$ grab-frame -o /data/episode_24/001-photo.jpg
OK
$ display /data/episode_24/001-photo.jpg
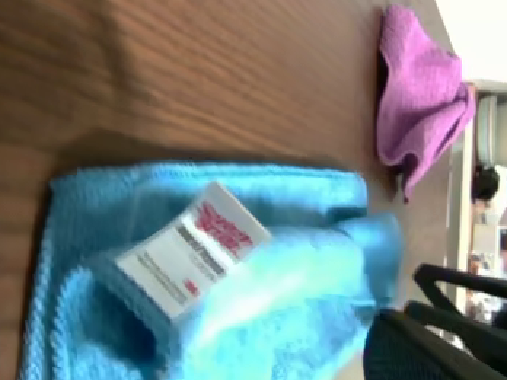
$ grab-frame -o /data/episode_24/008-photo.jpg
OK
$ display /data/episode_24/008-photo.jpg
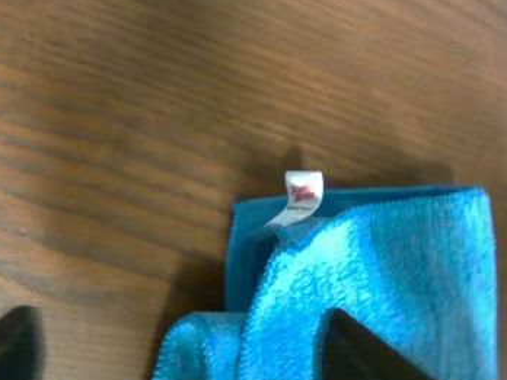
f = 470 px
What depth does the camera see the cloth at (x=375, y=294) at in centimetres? Close to 22.3 cm.
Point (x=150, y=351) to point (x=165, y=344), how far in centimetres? I get 1.0 cm.
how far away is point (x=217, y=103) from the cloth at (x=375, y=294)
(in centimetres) roughly 11.2 cm
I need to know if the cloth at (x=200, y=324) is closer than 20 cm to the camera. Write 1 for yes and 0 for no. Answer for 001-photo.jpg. 1
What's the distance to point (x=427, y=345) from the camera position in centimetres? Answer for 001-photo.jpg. I'd say 8.2 cm.
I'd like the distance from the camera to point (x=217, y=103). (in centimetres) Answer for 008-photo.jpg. 22.7 cm.
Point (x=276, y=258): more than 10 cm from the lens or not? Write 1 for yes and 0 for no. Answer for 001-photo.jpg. 1
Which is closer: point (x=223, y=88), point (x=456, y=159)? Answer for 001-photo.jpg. Point (x=223, y=88) is closer to the camera.
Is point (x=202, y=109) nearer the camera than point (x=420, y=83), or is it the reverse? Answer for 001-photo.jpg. Point (x=202, y=109) is in front.
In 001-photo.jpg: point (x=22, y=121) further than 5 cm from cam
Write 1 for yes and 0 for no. 1
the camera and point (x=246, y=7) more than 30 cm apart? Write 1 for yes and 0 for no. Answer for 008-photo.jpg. 0
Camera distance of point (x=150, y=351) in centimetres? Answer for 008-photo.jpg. Looks like 20.8 cm.
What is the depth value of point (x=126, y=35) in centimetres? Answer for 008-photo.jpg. 20.5 cm from the camera.
